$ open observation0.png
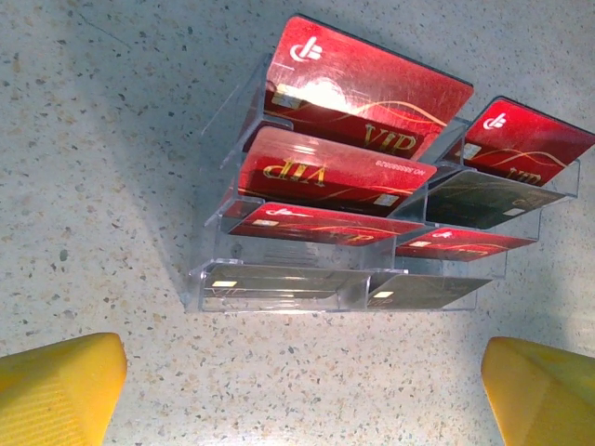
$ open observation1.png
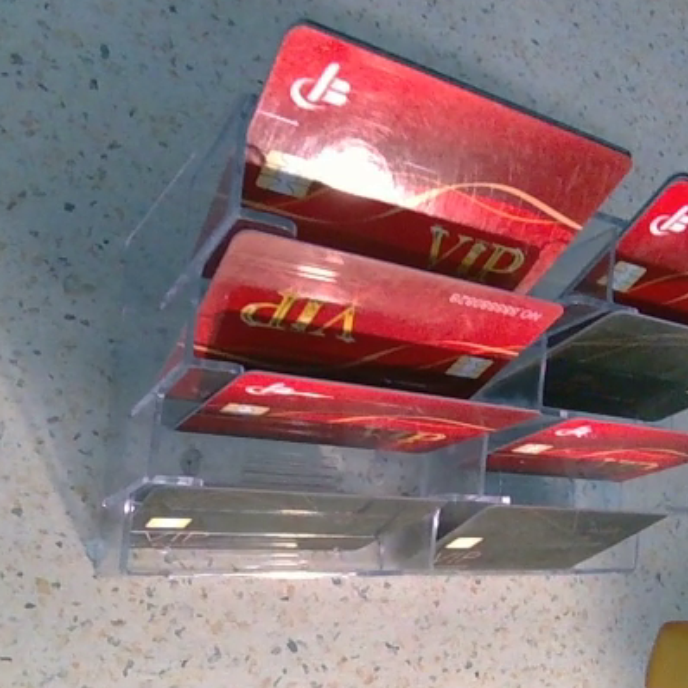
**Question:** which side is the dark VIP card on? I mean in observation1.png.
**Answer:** right

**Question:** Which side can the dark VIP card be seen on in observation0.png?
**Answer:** right

